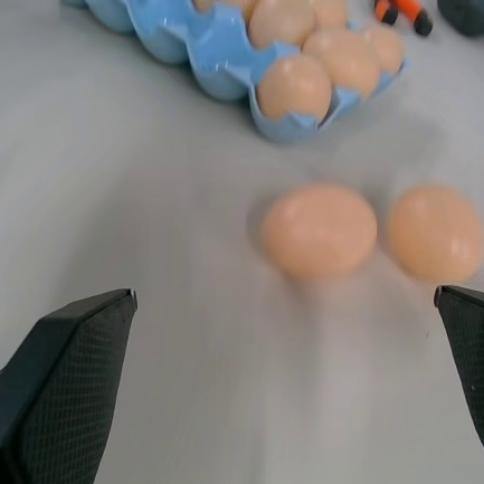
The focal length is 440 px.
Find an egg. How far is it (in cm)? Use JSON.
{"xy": [321, 229], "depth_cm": 19.5}
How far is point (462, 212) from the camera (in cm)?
21.2
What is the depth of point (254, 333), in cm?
17.9
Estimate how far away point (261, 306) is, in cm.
18.9
